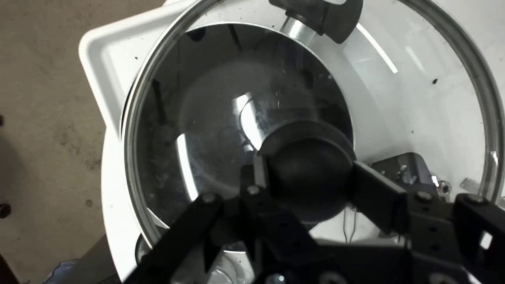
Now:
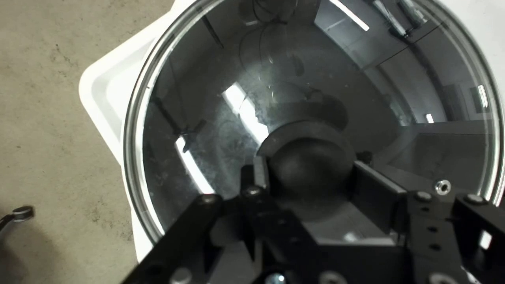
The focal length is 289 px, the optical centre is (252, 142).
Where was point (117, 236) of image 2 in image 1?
[82, 163]
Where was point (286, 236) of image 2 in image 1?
on the gripper
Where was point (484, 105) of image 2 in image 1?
hidden
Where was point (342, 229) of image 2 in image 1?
hidden
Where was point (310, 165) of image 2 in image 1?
moved
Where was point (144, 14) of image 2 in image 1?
out of view
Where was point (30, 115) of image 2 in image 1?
[13, 26]
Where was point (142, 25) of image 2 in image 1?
out of view
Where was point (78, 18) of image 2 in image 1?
out of view
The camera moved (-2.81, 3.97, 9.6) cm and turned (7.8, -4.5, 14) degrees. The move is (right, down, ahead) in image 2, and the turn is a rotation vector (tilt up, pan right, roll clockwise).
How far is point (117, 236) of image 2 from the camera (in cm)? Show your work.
Same point in image 1: (82, 163)
Lens distortion: small
With the camera's turn undone = (82, 163) rotated by (-7.8, 4.5, -14) degrees = (121, 239)
Disparity in x = 121 - 117 = 4 px, too small to triangulate
Estimated depth ~ 117.2 cm
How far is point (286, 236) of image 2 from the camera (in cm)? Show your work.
Same point in image 1: it moves with the camera, so can't triangulate
Estimated depth ~ 9.1 cm
